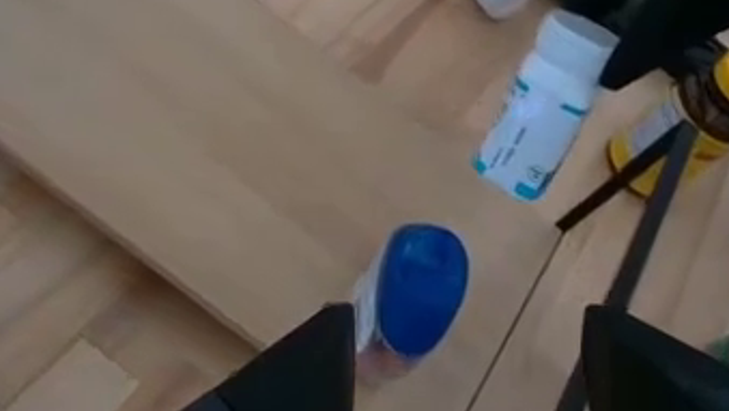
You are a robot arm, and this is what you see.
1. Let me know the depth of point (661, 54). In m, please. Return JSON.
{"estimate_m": 0.292}
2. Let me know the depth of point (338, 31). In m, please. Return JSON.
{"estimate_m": 0.570}
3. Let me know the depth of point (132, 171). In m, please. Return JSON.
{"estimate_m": 0.408}
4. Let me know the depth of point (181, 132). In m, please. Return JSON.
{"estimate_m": 0.430}
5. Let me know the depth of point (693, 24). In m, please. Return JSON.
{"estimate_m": 0.282}
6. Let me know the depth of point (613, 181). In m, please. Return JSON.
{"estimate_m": 0.430}
